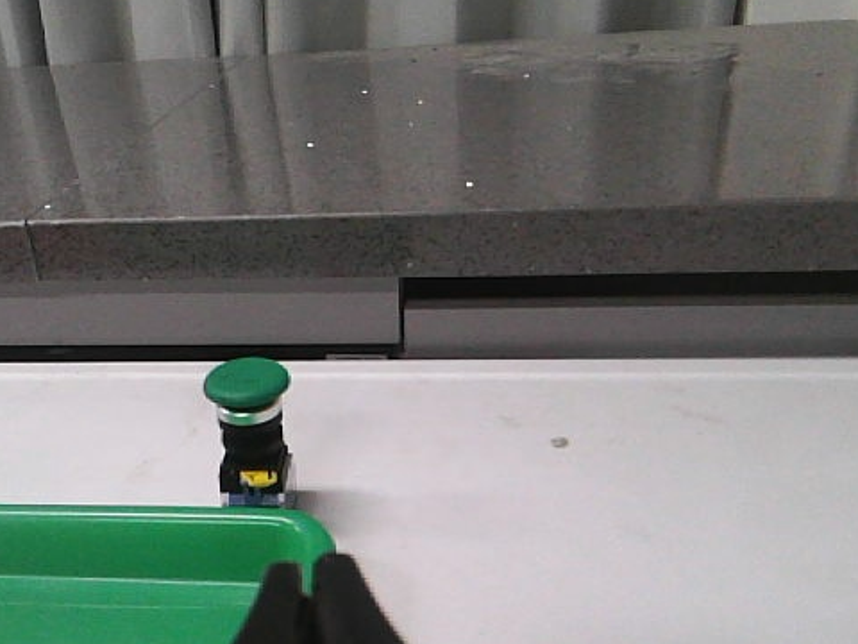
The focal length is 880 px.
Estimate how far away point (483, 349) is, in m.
0.56
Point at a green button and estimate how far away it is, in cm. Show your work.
Location: (245, 383)
Edge pixels: (204, 384), (288, 384)
Span in the image = 288 - 204 = 84 px
Real span ≈ 3.7 cm
Distance from the camera = focal length * real span / span in the image = 880 * 3.7 / 84 = 38.8 cm
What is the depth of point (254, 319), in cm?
56.6
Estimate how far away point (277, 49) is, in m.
1.14
